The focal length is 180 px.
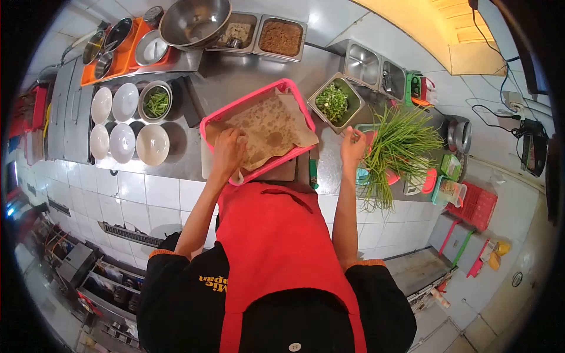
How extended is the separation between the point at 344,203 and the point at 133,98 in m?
0.820

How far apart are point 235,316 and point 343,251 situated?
35.3 centimetres

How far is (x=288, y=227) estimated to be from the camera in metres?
0.365

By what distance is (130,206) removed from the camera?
4.728 ft

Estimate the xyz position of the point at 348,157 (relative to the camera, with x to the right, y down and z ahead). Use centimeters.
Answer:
(18.3, -6.2, 48.4)

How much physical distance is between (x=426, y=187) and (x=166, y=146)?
4.454 ft

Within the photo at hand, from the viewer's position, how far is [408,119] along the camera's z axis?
52.6cm

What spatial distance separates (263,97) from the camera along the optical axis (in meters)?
0.576

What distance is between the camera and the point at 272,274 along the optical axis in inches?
9.15

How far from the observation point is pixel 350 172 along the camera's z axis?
0.478m

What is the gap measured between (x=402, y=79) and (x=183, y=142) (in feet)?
3.386

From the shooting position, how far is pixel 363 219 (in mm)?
1938

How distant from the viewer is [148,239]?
5.205 feet

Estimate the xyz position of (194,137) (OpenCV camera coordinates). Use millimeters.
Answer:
(-325, -157, 592)

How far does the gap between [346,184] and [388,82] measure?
547 millimetres

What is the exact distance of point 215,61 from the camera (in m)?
0.560

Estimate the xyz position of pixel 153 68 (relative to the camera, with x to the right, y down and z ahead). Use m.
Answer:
(-0.422, -0.362, 0.388)

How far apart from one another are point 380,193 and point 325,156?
0.875 feet
